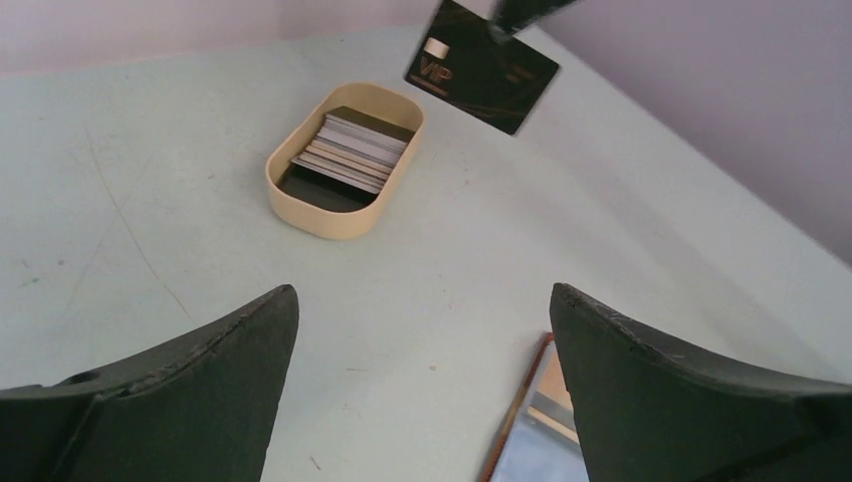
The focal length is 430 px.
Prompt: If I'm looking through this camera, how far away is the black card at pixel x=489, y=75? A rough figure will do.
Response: Approximately 27 cm.

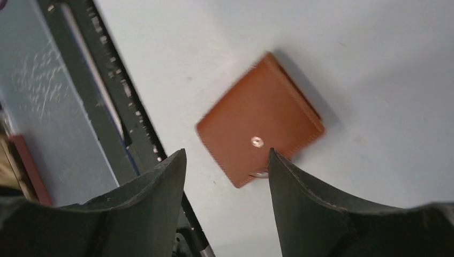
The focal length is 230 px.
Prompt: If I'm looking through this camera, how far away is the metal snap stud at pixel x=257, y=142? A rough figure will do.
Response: Approximately 20 cm.

